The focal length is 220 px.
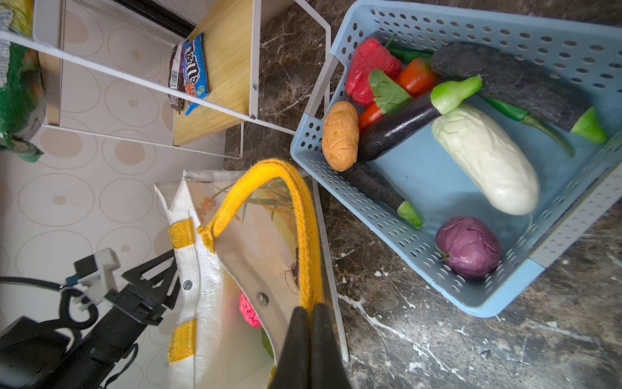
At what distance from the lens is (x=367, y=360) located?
1.094 feet

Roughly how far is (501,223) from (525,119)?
0.10 metres

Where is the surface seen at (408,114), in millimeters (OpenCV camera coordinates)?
(112, -85, 249)

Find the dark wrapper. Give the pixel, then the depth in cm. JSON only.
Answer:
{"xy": [175, 77], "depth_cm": 41.4}

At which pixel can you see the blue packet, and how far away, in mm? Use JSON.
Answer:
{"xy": [194, 72], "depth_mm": 364}

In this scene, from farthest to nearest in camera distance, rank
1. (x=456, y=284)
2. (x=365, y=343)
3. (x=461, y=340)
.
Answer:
1. (x=365, y=343)
2. (x=461, y=340)
3. (x=456, y=284)

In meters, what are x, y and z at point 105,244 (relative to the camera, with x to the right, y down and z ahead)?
(-0.489, 0.115, 0.515)

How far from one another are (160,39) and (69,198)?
1.382 feet

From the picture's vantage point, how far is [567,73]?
0.611 feet

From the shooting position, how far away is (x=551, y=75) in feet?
0.65

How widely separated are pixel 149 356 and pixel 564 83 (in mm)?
938

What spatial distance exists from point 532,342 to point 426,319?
9.9 cm

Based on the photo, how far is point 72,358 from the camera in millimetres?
274

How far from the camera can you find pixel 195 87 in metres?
0.36

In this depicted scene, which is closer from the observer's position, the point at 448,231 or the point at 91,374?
the point at 448,231

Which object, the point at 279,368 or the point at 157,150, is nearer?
the point at 279,368

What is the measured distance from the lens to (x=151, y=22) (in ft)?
1.81

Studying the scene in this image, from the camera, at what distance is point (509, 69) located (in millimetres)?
201

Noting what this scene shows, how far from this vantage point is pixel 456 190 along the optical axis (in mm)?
264
